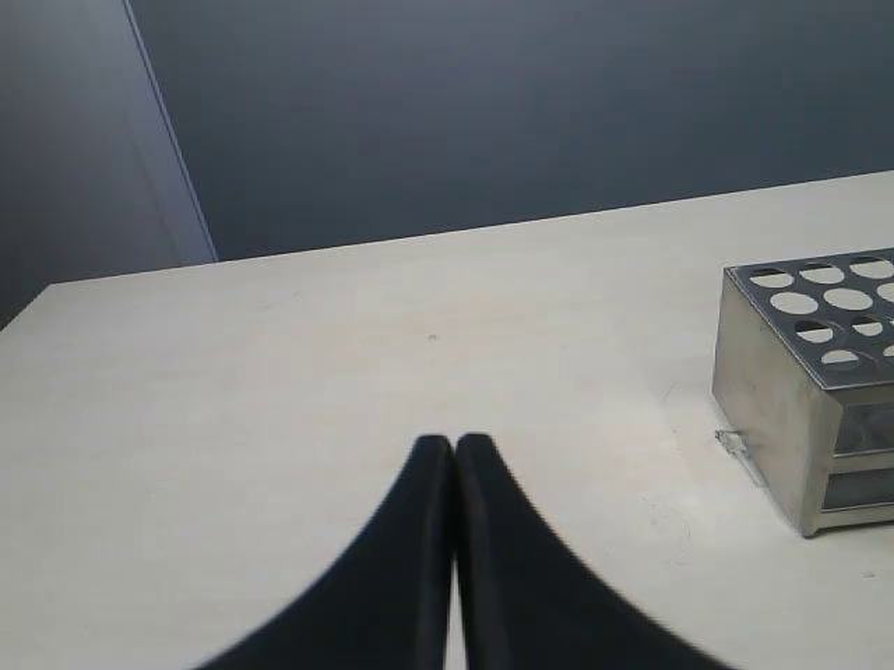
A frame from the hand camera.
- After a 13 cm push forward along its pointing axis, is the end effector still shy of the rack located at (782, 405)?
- Yes.
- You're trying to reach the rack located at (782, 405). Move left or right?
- Right.
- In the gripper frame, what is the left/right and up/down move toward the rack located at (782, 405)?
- Right: 16.3 cm, then down: 9.3 cm.
